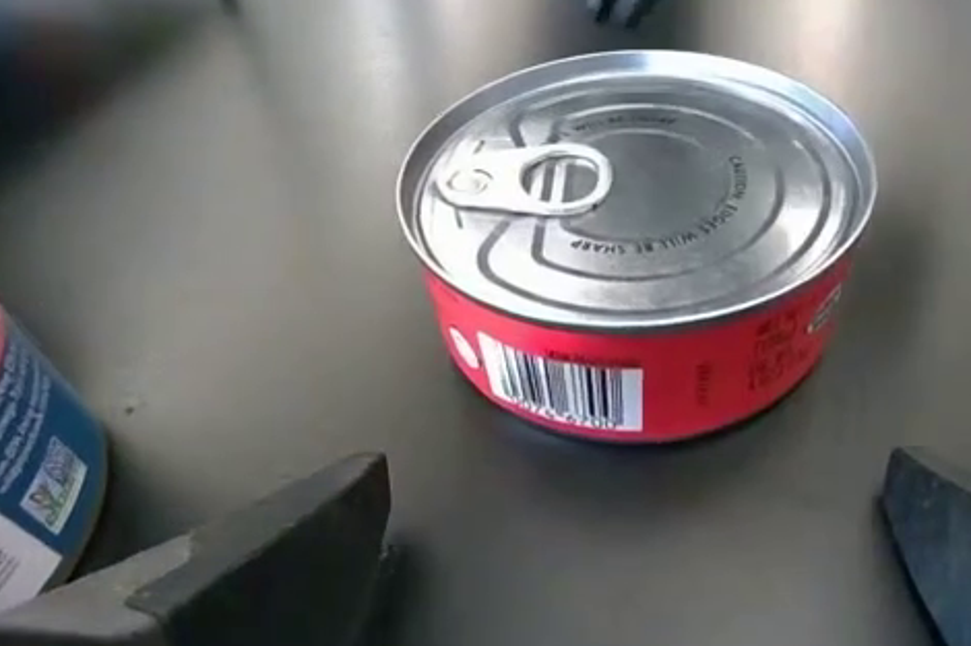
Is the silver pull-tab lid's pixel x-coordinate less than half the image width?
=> no
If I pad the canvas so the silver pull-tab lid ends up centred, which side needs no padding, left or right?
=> left
